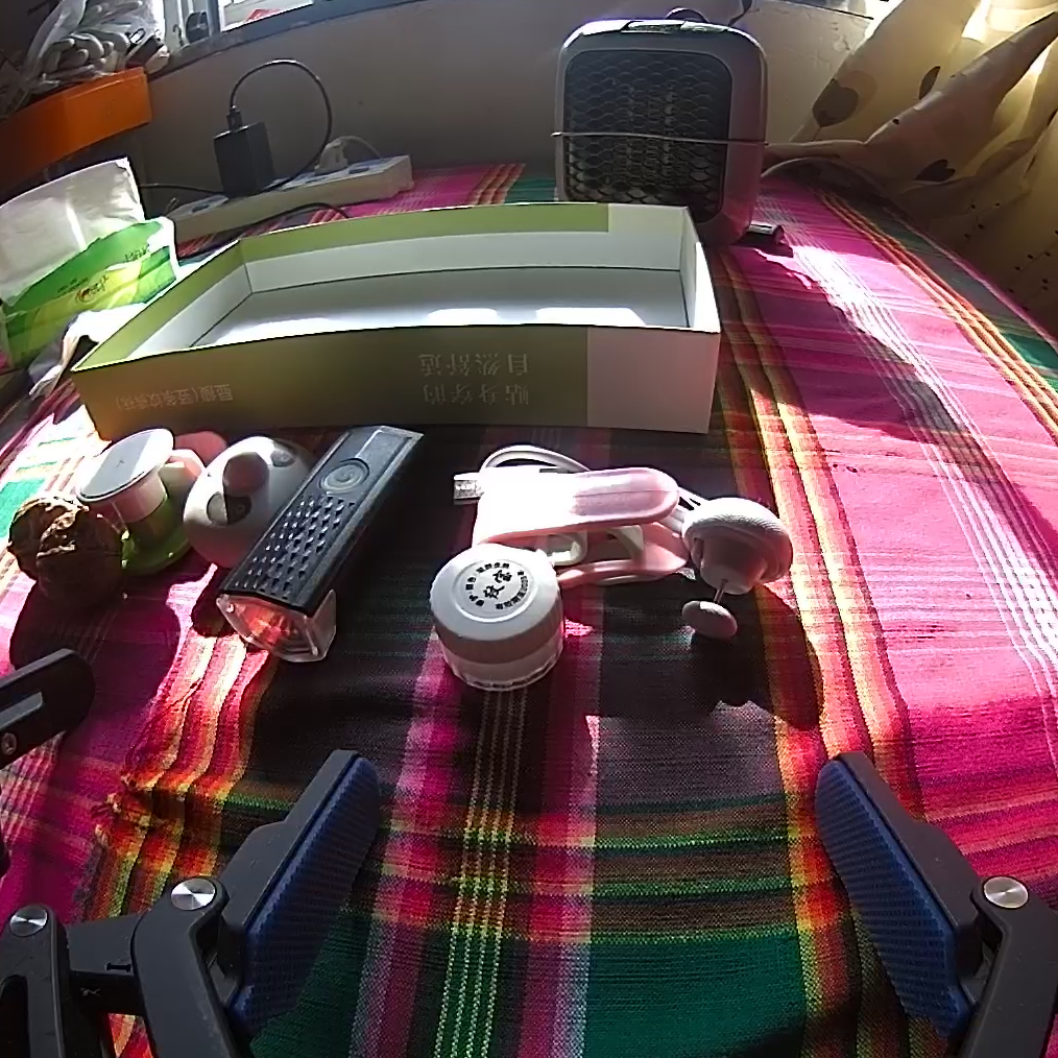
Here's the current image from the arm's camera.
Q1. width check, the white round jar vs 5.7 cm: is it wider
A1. no

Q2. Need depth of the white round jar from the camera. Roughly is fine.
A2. about 12 cm

